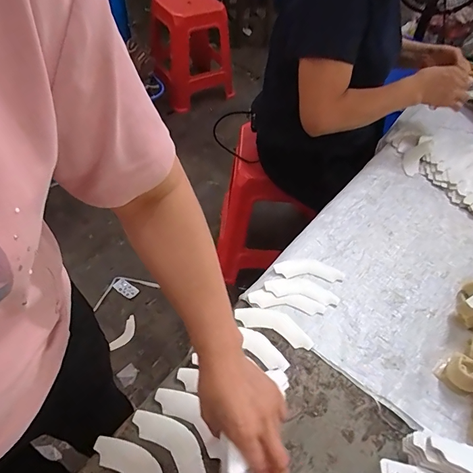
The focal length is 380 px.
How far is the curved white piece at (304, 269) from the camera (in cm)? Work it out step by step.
Endpoints: (273, 267), (344, 274)
True size ≈ 11.6 cm
Apparent size = sqrt((344 - 273)^2 + (274 - 267)^2) = 71 px
Distance = focal length * true size / apparent size = 380 * 11.6 / 71 = 62.1 cm
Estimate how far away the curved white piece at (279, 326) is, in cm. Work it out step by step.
Endpoints: (235, 309), (313, 342)
True size ≈ 12.3 cm
Apparent size = sqrt((313 - 235)^2 + (342 - 309)^2) = 85 px
Distance = focal length * true size / apparent size = 380 * 12.3 / 85 = 55.0 cm
